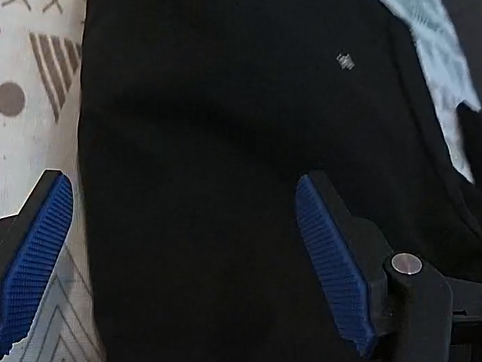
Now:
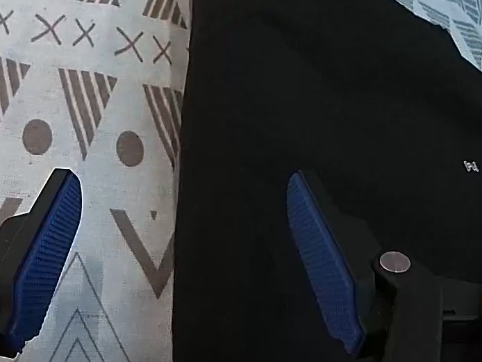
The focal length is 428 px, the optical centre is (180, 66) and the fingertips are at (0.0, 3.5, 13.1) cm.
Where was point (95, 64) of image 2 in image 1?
[64, 31]
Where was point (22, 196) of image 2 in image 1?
out of view
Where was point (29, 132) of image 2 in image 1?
[2, 94]
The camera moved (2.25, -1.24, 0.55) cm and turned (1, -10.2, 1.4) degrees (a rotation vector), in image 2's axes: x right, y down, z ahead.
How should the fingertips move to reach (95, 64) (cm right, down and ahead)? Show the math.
Same point in image 1: (64, 31)
Lens distortion: small
With the camera's turn undone = (64, 31) rotated by (-1, 10.2, -1.4) degrees = (142, 41)
Shift in x = 142 - 95 = 47 px
Pixels from centre = 142 - 180 = -38 px
Depth = (focal length × move right - pixels from centre × move ahead) / shift = (428 × 2.25 - (-38) × 0.55) / 47 = (963 - (-20.9)) / 47 = 983.9 / 47 = 20.9 cm
Right of the camera = (x - centre x) × depth / focal length = (95 - 180) × 20.9 / 428 = -4.2 cm
Down from the camera = (y - centre y) × depth / focal length = (64 - 66) × 20.9 / 428 = -0.1 cm
Offset = (right, down, depth) - fingertips = (-4.2, -0.1, 20.9) - (0.0, 3.5, 13.1) = (-4.2, -3.6, 7.8) cm
Is that point where the fingertips would close? no
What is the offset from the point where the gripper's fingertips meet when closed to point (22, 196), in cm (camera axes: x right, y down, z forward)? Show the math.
Same point in image 1: out of view, so can't triangulate
Depth by eye ≈ 16.8 cm
Right of the camera ≈ -6.7 cm
Down from the camera ≈ 5.6 cm
Offset = (right, down, depth) - fingertips = (-6.7, 5.6, 16.8) - (0.0, 3.5, 13.1) = (-6.7, 2.1, 3.7) cm
Is that point where the fingertips would close? no
